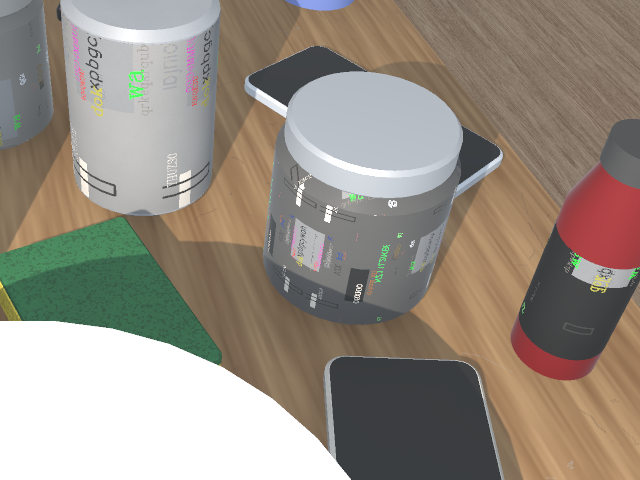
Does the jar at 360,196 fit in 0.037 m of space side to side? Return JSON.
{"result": false}
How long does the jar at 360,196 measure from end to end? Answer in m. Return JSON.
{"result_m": 0.118}
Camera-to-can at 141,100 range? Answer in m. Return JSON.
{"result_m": 0.409}
